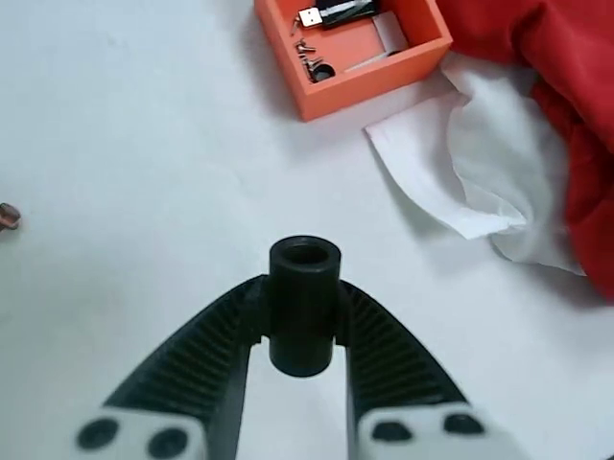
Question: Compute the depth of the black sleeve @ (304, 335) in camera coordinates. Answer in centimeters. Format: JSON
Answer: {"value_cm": 13.2}

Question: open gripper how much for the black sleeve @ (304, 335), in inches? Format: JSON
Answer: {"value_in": 0.8}

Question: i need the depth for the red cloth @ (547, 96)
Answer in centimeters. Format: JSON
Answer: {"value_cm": 25.0}

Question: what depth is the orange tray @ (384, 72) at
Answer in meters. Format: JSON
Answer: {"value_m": 0.273}

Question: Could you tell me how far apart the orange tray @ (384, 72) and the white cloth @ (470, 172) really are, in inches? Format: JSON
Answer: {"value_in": 3.4}

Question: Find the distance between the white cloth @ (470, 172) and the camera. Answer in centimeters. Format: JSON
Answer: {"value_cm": 28.4}

